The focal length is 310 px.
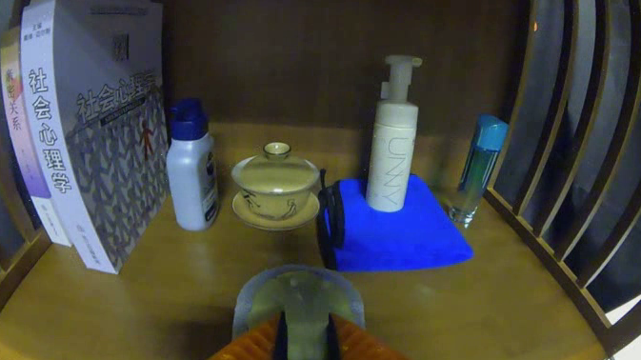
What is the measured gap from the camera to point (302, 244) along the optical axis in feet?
0.942

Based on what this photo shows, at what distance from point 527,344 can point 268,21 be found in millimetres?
436

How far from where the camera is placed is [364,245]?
0.873 ft

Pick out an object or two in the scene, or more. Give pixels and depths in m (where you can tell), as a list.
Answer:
- countertop (108, 309): 0.180 m
- clear glass jar (298, 304)

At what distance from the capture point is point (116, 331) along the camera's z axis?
6.41 inches

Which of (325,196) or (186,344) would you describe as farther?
(325,196)

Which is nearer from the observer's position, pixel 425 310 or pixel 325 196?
pixel 425 310

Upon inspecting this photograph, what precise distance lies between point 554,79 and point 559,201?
0.160m

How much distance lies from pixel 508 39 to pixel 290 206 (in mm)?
372

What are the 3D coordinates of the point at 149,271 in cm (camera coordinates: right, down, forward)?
(-14.5, 8.9, 22.5)

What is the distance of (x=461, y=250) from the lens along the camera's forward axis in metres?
0.269

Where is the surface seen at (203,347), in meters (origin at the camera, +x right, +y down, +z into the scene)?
(-0.078, 0.130, 0.171)

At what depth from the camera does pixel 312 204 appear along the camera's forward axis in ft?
1.052

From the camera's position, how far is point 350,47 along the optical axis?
0.322 metres

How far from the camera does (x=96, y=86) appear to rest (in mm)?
172

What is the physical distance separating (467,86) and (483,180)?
0.474ft

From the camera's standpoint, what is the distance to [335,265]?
0.256 m

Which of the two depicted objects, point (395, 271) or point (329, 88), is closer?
point (395, 271)
